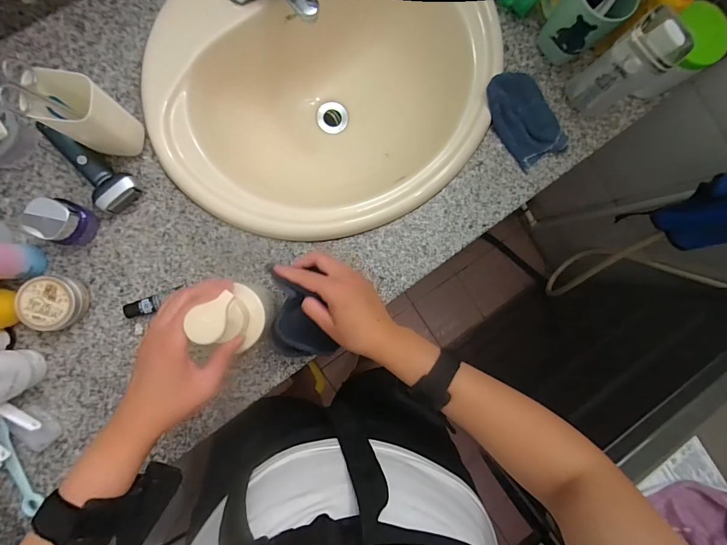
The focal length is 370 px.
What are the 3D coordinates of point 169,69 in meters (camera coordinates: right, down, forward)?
(-0.263, -0.277, 0.503)

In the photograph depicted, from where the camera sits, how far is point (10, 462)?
482 mm

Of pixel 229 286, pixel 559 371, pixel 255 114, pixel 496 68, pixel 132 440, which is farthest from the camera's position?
pixel 559 371

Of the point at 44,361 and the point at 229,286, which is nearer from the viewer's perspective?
the point at 229,286

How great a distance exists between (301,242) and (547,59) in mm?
477

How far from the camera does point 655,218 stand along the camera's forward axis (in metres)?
0.691

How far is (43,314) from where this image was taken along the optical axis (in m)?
0.467

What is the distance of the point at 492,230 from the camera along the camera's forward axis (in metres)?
1.300

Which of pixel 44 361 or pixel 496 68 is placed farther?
pixel 496 68

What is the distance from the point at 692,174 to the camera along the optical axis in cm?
73.5

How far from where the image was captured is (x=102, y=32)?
0.510 m

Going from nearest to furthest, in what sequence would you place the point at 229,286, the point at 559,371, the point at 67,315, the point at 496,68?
1. the point at 229,286
2. the point at 67,315
3. the point at 496,68
4. the point at 559,371

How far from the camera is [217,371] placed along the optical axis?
0.357 metres

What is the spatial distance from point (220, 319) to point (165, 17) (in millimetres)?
454

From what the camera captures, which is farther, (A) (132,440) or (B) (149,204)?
(B) (149,204)

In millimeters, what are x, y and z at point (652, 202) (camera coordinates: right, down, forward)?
(670, -162, 830)

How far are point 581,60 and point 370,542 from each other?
695 millimetres

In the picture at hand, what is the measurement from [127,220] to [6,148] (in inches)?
6.22

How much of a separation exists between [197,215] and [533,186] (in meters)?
0.502

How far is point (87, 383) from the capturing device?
50.2 cm

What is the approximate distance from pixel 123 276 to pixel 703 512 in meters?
0.892

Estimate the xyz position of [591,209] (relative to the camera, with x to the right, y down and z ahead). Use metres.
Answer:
(0.645, -0.177, 1.016)

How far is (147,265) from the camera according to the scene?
512mm
